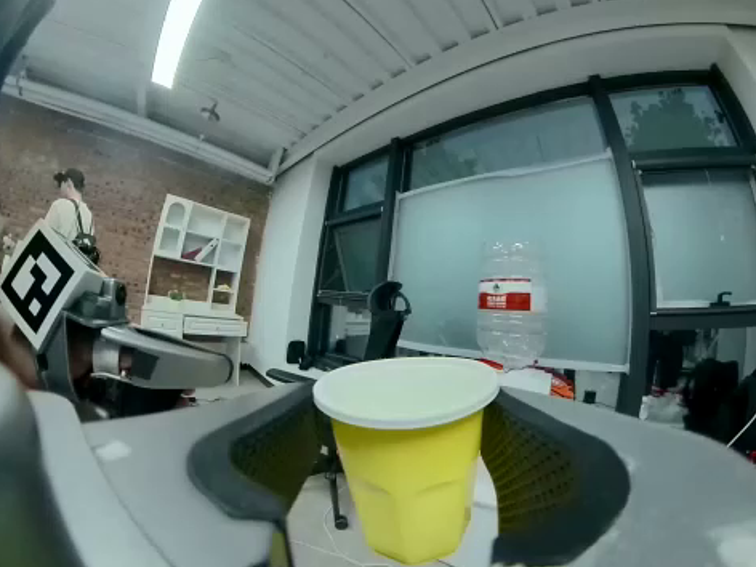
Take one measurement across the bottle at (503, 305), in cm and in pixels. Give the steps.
Real span: about 21.2 cm
Endpoints: (478, 305), (545, 305)
Apparent span = 545 - 478 = 67 px
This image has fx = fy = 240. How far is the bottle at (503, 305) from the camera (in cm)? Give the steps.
Depth = focal length * real span / apparent span = 240 * 21.2 / 67 = 75.9 cm
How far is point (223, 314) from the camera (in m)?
2.099
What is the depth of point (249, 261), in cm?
267.8
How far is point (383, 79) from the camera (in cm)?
166.1
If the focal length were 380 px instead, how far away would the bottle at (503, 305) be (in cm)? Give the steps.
Depth = focal length * real span / apparent span = 380 * 21.2 / 67 = 120.2 cm
